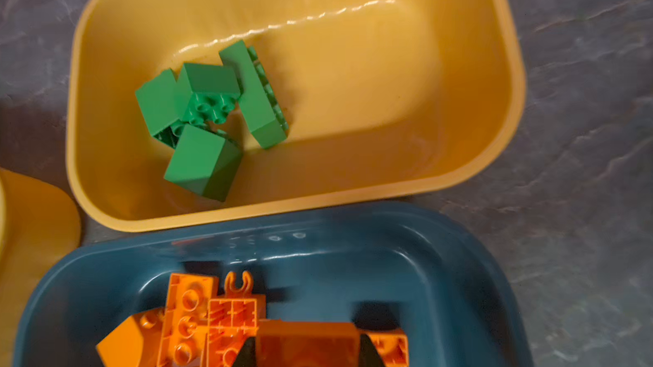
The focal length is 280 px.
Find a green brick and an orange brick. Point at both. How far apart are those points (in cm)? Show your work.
Green brick: pixel (205, 160), depth ≈ 18.1 cm
Orange brick: pixel (191, 290), depth ≈ 18.6 cm
Difference across the image ≈ 8.1 cm
Depth difference = 18.6 - 18.1 = 0.5 cm
Distance = √(difference across the image² + depth difference²) = √(8.1² + 0.5²) = 8.1 cm
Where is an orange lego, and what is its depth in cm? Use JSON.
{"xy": [307, 353], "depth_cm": 8.0}
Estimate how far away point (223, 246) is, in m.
0.169
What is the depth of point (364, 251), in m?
0.183
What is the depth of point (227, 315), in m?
0.176
